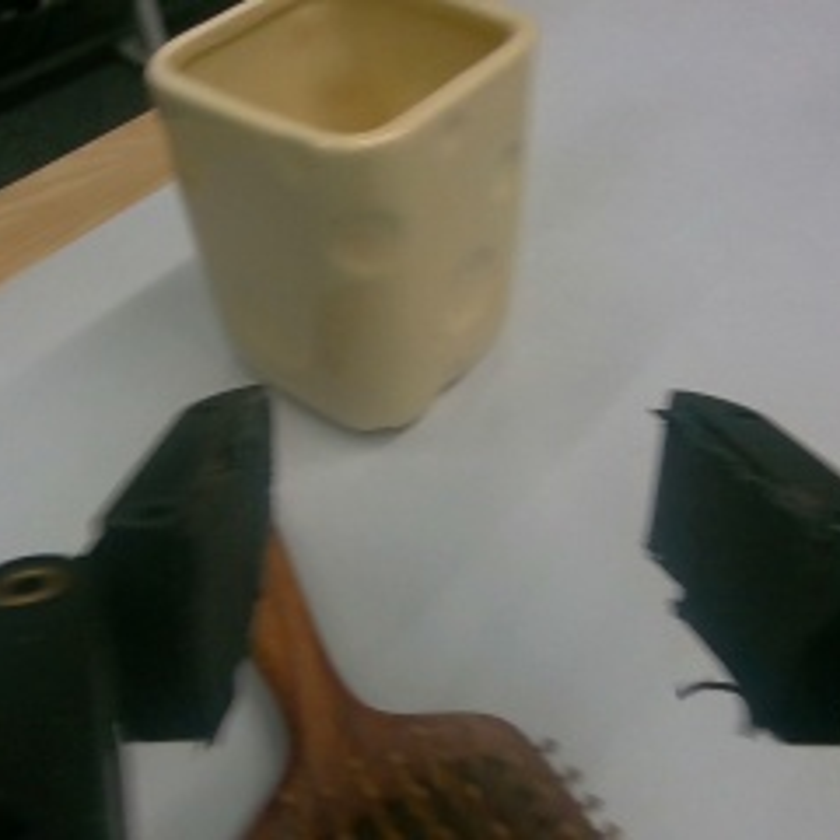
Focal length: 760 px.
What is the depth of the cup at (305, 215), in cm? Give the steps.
True size ≈ 9.6 cm
Edge pixels: (190, 215), (516, 215)
Apparent size = 516 − 190 = 326 px
Distance = focal length × true size ÷ apparent size = 760 × 9.6 ÷ 326 = 22.4 cm
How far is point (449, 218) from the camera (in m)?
0.20
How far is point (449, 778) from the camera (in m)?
0.17
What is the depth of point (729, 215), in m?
0.32
